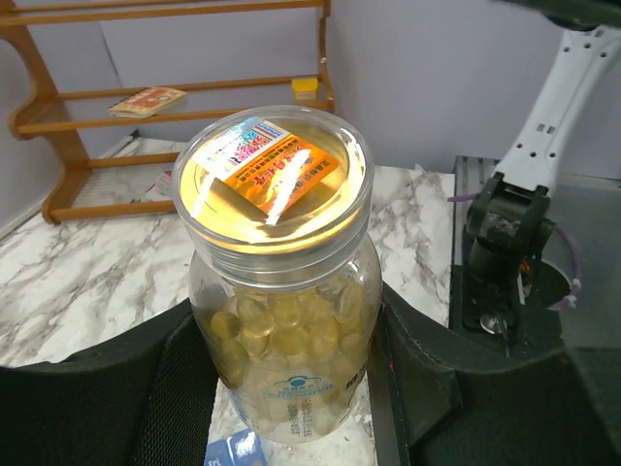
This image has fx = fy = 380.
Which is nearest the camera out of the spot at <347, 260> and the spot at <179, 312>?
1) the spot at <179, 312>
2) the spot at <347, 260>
2
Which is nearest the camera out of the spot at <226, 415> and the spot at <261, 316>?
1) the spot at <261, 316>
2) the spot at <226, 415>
1
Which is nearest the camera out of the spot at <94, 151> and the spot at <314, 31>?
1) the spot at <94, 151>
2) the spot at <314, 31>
2
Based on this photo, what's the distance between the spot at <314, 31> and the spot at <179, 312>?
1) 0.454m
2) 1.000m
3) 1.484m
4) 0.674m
4
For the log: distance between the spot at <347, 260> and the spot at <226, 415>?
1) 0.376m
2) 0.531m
1
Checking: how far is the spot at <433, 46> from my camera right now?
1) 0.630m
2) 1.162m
1
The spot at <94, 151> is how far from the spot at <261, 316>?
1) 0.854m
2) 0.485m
1
